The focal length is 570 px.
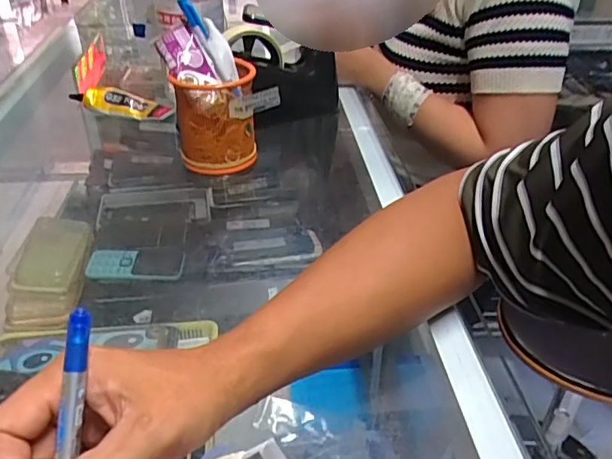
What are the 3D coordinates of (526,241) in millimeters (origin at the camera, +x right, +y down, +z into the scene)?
(139, 7, 358)

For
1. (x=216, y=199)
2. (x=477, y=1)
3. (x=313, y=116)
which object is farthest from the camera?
(x=216, y=199)

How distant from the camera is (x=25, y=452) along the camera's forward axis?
257mm

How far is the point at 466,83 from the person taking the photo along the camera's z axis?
71.1 cm

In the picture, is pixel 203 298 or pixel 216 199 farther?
pixel 216 199

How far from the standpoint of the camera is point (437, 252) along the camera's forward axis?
0.384m

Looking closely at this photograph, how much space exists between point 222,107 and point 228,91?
0.021 metres

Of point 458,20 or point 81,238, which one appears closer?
point 458,20

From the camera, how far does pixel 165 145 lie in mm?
1013

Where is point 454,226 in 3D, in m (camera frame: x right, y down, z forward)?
(0.102, -0.002, 0.390)

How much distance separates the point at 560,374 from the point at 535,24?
65.9cm

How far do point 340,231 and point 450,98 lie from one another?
314 mm

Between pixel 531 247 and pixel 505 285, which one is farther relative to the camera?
pixel 505 285

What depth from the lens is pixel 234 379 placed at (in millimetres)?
310

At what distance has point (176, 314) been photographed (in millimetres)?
819

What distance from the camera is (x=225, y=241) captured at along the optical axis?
33.69 inches

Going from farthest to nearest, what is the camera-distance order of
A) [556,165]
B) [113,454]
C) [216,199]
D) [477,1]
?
[216,199] > [477,1] > [556,165] > [113,454]

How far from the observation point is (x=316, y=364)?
351 mm

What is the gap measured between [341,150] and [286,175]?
0.087 m

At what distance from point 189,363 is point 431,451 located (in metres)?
0.358

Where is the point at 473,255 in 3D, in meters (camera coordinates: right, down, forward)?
(0.116, 0.018, 0.393)

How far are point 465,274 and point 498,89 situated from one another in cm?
32.3

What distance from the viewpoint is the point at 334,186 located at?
0.853m
